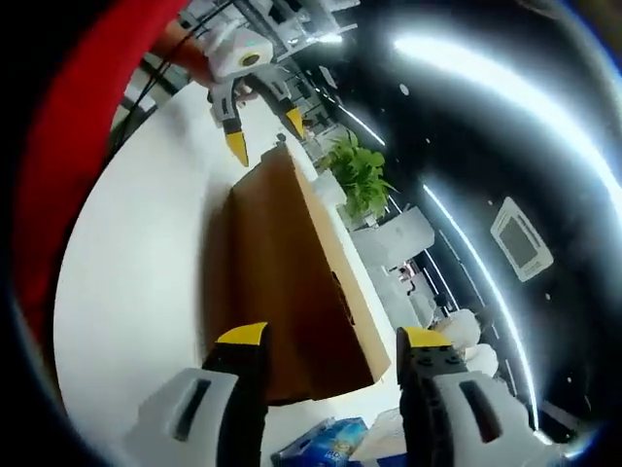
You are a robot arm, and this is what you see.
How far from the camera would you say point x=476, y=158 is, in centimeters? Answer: 197.6 centimeters.
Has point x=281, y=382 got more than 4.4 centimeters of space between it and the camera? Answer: Yes.
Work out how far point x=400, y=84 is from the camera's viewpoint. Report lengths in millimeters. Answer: 2423 millimeters.
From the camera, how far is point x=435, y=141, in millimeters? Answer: 2667 millimeters.
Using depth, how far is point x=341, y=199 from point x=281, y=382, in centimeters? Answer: 73.0 centimeters.
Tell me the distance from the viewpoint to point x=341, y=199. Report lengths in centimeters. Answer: 79.1 centimeters.
